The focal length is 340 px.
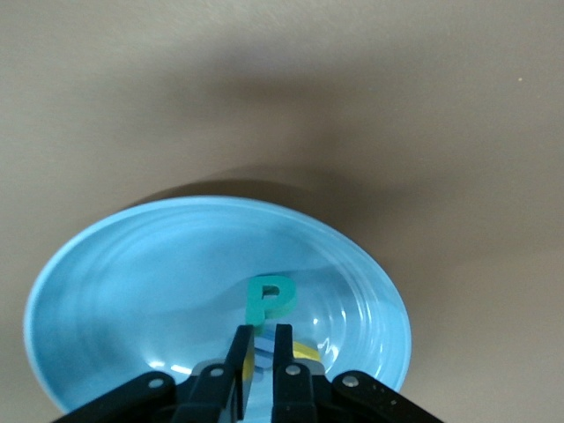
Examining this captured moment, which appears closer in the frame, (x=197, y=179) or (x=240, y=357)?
(x=240, y=357)

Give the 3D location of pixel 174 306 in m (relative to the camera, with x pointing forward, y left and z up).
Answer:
(0.188, 0.061, -0.050)

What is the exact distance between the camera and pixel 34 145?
6.02 inches

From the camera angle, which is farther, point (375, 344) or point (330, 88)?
point (375, 344)

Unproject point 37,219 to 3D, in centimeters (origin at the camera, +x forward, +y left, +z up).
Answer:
(16.9, 12.3, -0.2)

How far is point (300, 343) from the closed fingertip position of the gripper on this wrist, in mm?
43

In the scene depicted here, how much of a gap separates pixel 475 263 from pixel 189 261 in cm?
15.6

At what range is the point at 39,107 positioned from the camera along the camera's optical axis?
14.6cm

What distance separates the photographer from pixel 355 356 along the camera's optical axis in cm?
20.2

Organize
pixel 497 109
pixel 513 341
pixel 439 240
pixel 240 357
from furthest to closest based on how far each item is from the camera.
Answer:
pixel 513 341 > pixel 439 240 > pixel 497 109 > pixel 240 357

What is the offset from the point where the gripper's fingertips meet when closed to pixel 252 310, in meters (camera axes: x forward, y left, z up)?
(-0.004, 0.005, 0.017)

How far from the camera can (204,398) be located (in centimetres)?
9.8

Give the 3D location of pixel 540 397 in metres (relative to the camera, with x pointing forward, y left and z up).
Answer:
(0.241, -0.182, -0.130)

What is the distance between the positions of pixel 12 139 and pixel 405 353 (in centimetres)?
21.6

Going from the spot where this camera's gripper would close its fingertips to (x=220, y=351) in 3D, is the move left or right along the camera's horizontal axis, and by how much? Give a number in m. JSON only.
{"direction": "left", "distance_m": 0.028}

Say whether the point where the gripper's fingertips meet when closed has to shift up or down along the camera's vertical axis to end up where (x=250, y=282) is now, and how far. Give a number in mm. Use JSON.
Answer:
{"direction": "up", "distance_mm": 28}

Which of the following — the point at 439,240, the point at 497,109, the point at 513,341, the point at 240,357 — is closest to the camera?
the point at 240,357

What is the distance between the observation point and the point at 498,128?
0.16 metres

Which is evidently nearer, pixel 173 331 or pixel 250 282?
pixel 250 282

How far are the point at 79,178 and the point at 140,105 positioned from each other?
48mm

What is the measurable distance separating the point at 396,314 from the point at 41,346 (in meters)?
0.18

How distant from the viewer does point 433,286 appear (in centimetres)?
19.5

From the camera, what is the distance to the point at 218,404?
0.10m

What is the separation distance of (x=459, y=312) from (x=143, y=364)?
0.19 meters

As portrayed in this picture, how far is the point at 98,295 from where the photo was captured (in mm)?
177

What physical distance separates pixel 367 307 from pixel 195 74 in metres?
0.14

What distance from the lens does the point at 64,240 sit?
0.572ft
